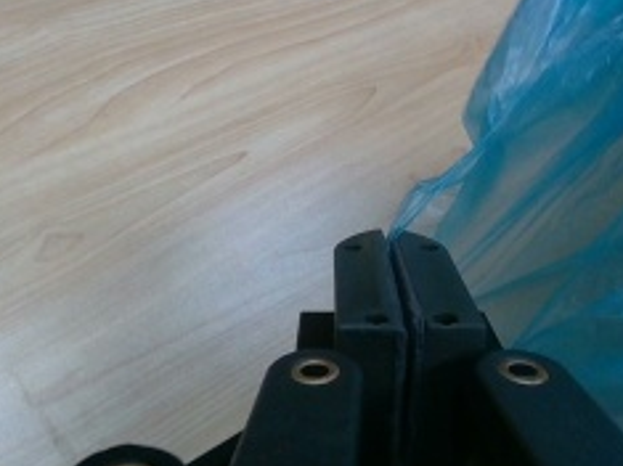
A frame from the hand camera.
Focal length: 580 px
Q1. Estimate the camera's range to the point at x=72, y=414. Use centimetres. Reply in plain English.
A1. Roughly 21.9 cm from the viewpoint.

Q2. Pick the farther one: the point at x=91, y=221 or the point at x=72, y=446. Reply in plain English.
A2. I think the point at x=91, y=221.

Q3. Please report the distance between the lens and the point at x=78, y=382. Use centimetres. Reply in plain English.
A3. The point at x=78, y=382 sits about 22.5 cm away.

Q4. depth check: the point at x=75, y=313 beyond the point at x=104, y=38?
A4. Nope.

Q5. Calculate the distance from the point at x=353, y=321 to the point at x=72, y=446. Use centimetres. Reply in plain English.
A5. Straight line: 17.5 cm.

Q6. distance from the point at x=72, y=414 to the point at x=75, y=313 (centimetres)? Reply in plain English.
A6. Around 4.2 cm, point to point.

Q7. How far off is the point at x=91, y=221 from the point at x=78, y=382 (centimetres)? Reply in plain English.
A7. Looks like 7.5 cm.

Q8. Distance of the point at x=353, y=321 from the lens (centimetres)? Reply in plain English.
A8. 8.2 cm.

